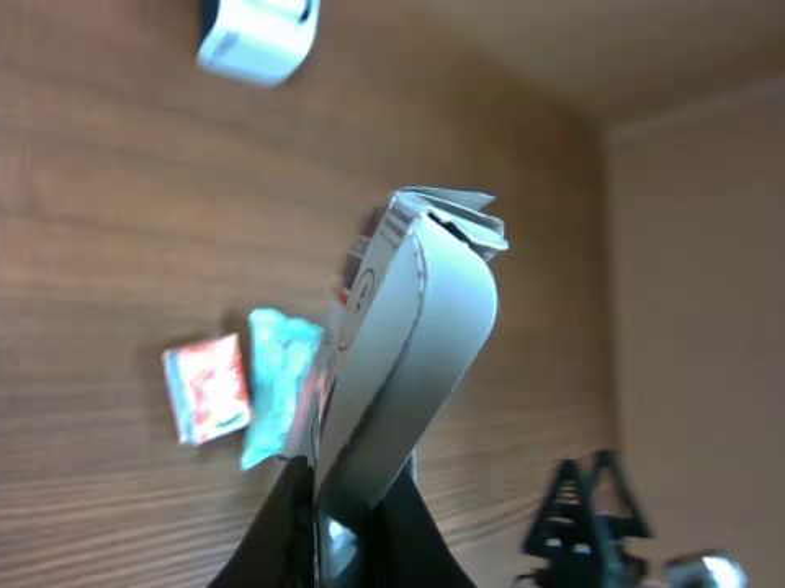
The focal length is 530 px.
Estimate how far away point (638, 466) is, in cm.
92.3
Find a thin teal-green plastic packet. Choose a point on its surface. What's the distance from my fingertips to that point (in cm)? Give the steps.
Where the fingertips would meet: pixel (344, 482), depth ≈ 9.5 cm
Thin teal-green plastic packet: pixel (287, 337), depth ≈ 45.7 cm
Ahead = object depth - fingertip depth = 45.7 - 9.5 = 36.2 cm
Right of the fingertips ≈ -5.3 cm
Down from the fingertips ≈ 0.2 cm
Distance = √(ahead² + right² + down²) = √(36.2² + (-5.3)² + 0.2²) = 36.6 cm
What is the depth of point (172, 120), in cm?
43.4
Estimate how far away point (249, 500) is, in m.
0.447
